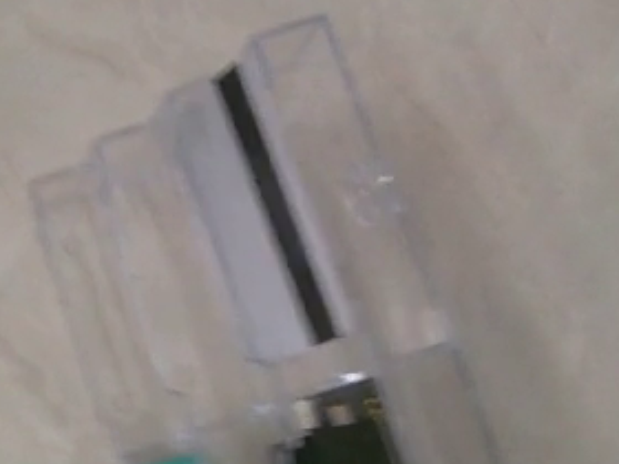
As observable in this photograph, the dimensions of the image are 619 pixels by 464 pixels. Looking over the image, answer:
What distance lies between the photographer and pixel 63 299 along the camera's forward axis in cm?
31.5

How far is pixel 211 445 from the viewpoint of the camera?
311 mm

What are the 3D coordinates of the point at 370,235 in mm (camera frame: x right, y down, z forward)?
(18, 1, 258)

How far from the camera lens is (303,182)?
246 mm

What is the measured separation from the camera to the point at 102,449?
305 mm

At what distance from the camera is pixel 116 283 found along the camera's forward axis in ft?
1.048

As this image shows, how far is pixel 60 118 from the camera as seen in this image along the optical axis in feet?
1.085

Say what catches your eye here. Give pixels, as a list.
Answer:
- clear tray [284,113]

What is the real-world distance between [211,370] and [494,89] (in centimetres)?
16.4

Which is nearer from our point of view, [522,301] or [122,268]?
[122,268]

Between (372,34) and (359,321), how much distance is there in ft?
0.534

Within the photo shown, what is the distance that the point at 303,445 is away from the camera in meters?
0.250

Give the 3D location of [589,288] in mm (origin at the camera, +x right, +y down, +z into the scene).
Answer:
(111, 23, 353)

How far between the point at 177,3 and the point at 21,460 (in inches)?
7.37

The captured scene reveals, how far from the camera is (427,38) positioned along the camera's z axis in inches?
14.39

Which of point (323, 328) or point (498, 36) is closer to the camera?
point (323, 328)

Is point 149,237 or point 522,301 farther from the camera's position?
point 522,301

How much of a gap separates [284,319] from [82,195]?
10.9 centimetres
